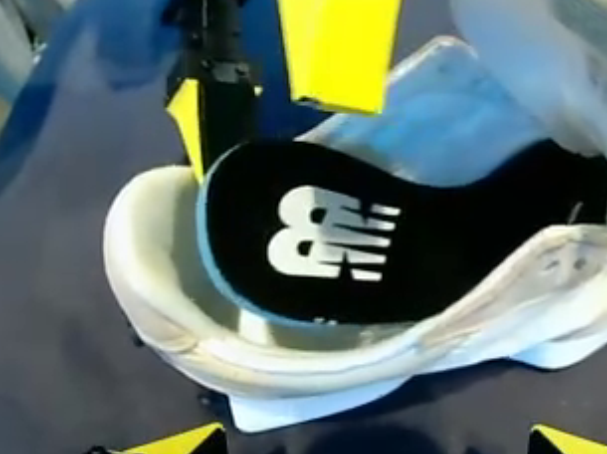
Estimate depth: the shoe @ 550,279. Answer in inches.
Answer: approximately 3.7 in
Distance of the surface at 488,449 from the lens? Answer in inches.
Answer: approximately 6.3 in
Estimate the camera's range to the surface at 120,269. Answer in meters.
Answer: approximately 0.096 m
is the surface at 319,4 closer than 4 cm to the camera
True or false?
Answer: false
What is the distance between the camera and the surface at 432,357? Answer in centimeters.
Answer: approximately 10.7 cm
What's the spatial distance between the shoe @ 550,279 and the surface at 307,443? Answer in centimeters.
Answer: approximately 13.6 cm
